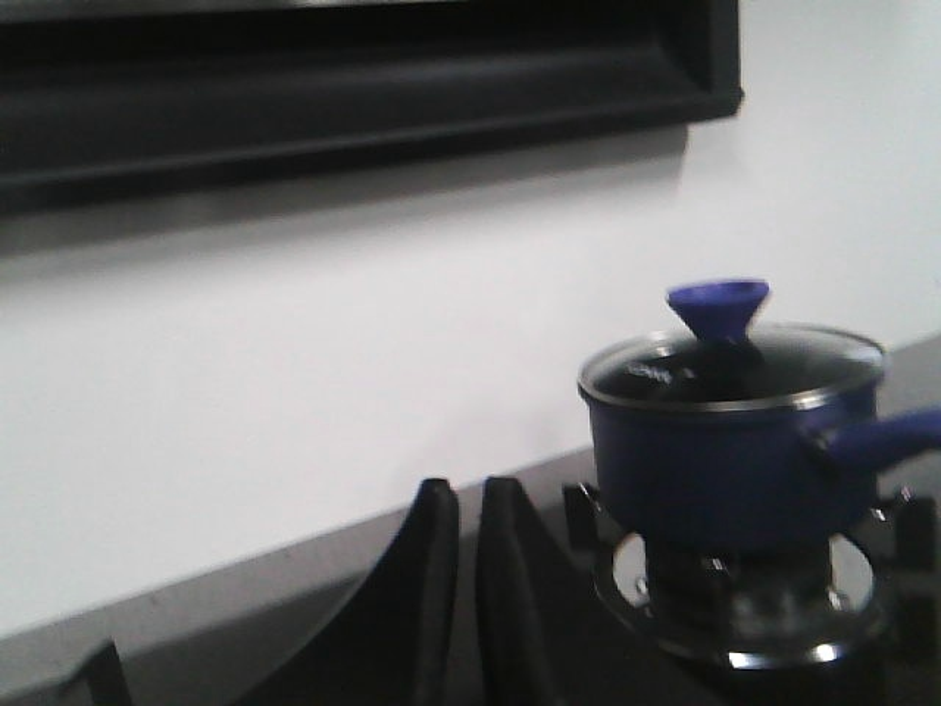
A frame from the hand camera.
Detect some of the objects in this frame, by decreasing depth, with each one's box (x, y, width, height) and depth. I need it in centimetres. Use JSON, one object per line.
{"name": "black shelf", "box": [0, 0, 741, 196], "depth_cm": 47.8}
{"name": "blue pot", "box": [579, 281, 362, 272], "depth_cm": 35.3}

